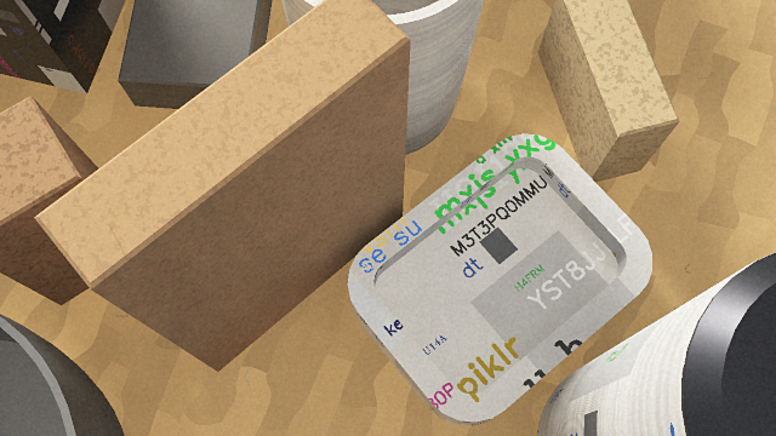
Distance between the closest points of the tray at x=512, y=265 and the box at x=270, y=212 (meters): 0.003
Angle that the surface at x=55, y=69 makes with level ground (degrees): 90
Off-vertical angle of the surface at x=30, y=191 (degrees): 90
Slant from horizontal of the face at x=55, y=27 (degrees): 90
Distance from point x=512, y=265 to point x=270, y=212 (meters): 0.100
